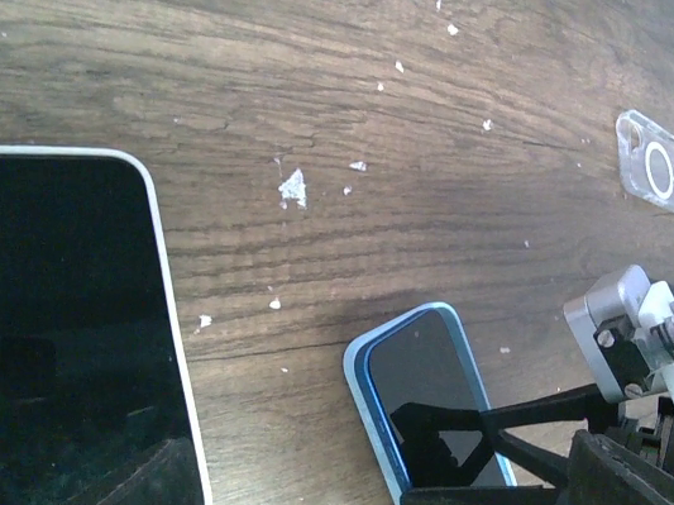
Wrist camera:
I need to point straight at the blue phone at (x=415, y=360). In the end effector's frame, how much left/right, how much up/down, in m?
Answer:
0.018 metres to the right; 0.070 metres down
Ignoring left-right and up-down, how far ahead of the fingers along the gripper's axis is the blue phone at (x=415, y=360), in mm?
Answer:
about 143 millimetres
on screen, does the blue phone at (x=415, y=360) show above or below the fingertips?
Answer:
above
